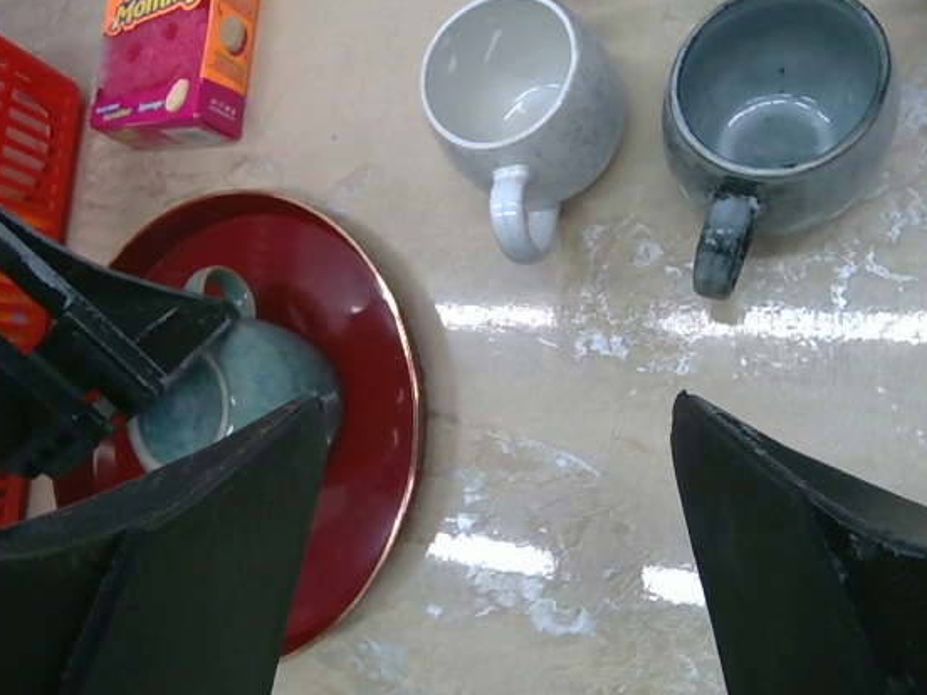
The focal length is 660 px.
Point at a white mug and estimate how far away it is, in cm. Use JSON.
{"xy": [524, 99], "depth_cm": 37.6}
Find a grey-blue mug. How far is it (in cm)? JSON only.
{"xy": [781, 101], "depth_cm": 32.3}
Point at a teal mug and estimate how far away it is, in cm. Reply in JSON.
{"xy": [259, 368], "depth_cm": 34.1}
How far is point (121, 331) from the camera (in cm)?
29.4
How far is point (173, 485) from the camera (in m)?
0.09
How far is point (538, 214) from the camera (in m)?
0.33
